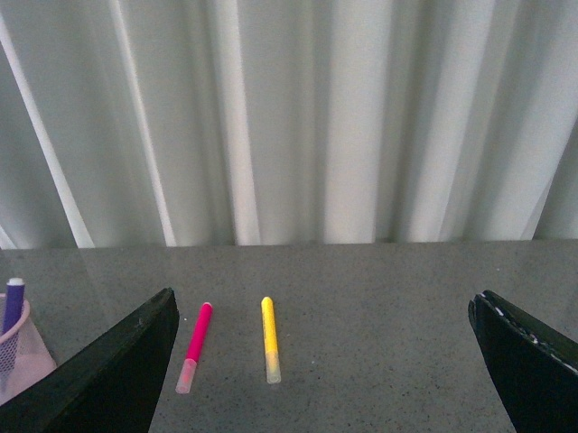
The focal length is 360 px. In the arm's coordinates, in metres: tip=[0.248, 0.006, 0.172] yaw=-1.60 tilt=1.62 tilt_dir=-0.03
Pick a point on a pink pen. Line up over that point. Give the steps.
Pink pen: pixel (193, 354)
Going straight down, the gripper lands: below the picture
Error right in the picture ~ -0.132 m
Error up in the picture ~ 0.230 m
Picture right, in the arm's axes = (cos(yaw), sin(yaw)) = (cos(-1.60), sin(-1.60)) = (-0.029, -1.000)
Picture up, in the arm's axes = (-sin(yaw), cos(yaw)) = (1.000, -0.029)
Move = error right * picture right + error up * picture up = -0.132 * (-0.029, -1.000) + 0.230 * (1.000, -0.029) = (0.234, 0.125) m
Target = tip + move = (0.248, 0.006) + (0.234, 0.125) = (0.482, 0.131) m
Length of the move = sqrt(0.234**2 + 0.125**2) = 0.265 m
Lined up to begin with (within 0.02 m)? 0.265 >= 0.02, so no
